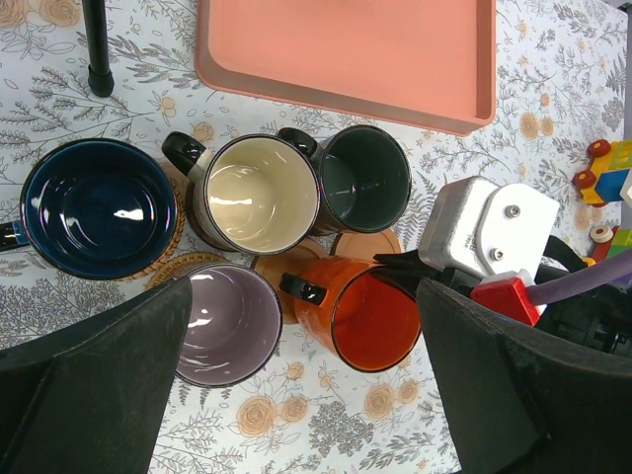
(1) What is the forward (approach-axis) distance from the jaw tips to the woven coaster seen at (194, 257) (cm)?
Solution: Around 13cm.
(2) What is the forward (approach-axis) distance from the jaw tips to the navy cup seen at (97, 201) (cm)?
Solution: Around 14cm.
(3) What is the forward (approach-axis) distance from the jaw tips to the orange cup seen at (354, 313) (cm)?
Solution: Around 10cm.
(4) What is the forward (approach-axis) distance from the jaw tips to the lilac cup seen at (235, 321) (cm)?
Solution: Around 9cm.
